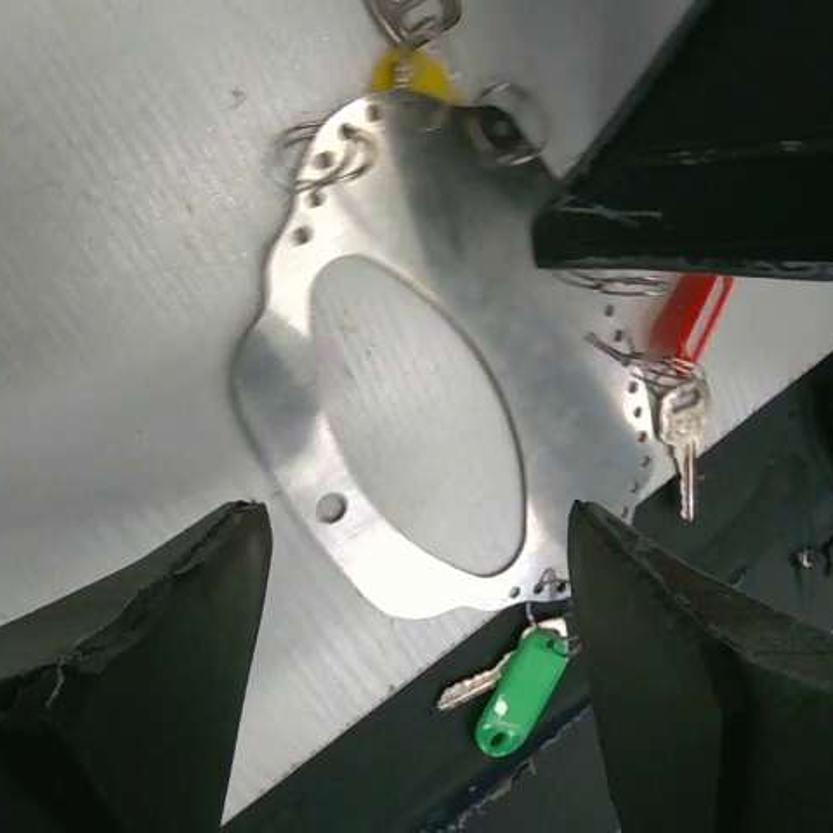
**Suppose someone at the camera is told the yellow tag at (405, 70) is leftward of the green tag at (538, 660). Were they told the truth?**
Yes

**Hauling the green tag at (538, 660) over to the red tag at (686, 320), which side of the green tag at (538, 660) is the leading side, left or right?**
Right

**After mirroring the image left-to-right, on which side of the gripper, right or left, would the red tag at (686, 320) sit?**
Left

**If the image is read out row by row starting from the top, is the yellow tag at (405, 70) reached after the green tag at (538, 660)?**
No

